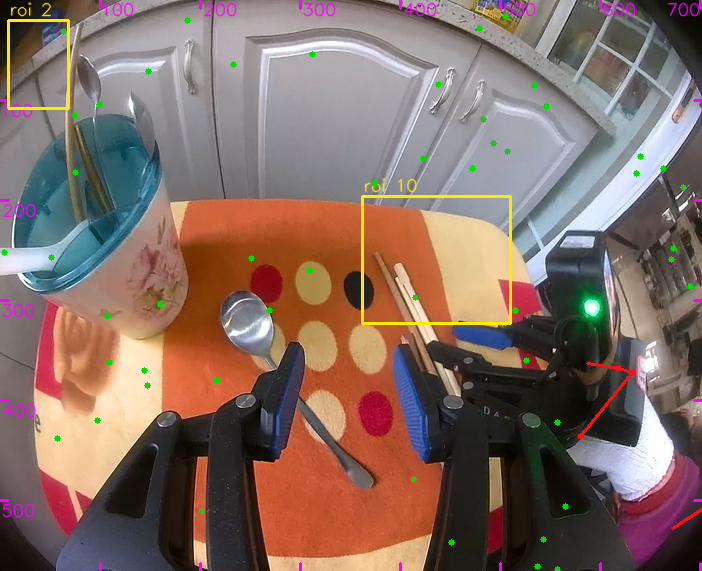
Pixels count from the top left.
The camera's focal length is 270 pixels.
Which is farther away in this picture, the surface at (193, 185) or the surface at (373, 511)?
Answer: surface at (193, 185)
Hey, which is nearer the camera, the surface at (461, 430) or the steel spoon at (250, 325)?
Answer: surface at (461, 430)
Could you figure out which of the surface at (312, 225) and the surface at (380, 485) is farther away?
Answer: surface at (312, 225)
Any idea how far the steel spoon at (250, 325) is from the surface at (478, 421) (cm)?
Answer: 16.9
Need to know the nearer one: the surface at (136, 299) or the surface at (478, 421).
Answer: surface at (478, 421)
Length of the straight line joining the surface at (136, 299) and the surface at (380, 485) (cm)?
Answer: 21.2
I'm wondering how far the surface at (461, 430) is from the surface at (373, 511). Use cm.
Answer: 16.0
